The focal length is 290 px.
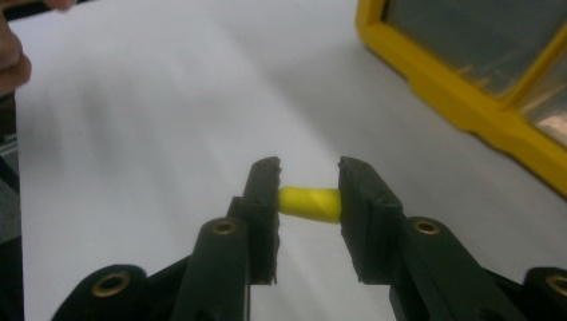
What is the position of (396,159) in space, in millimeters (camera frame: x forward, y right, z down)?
(194, 76, 0)

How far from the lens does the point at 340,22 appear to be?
286mm

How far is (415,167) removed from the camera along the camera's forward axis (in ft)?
0.624

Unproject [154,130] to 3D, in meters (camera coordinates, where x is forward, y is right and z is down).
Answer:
(0.221, -0.098, -0.023)

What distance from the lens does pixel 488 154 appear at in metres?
0.193

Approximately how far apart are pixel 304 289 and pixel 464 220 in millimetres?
102

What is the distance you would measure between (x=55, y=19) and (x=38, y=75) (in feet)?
0.309

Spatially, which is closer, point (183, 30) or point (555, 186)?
point (555, 186)

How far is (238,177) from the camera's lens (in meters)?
0.194

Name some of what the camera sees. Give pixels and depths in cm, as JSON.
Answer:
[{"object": "small yellow plug", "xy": [309, 203], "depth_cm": 8.3}]

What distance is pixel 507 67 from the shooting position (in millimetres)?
173

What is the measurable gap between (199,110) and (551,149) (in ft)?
0.758

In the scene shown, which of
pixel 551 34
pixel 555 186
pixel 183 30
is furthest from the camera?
pixel 183 30

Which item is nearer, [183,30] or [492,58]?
[492,58]

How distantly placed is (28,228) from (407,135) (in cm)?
25.6

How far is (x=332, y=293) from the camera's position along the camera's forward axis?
0.151m

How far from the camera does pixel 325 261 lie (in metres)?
0.160

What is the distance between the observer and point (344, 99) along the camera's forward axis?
22.8 cm
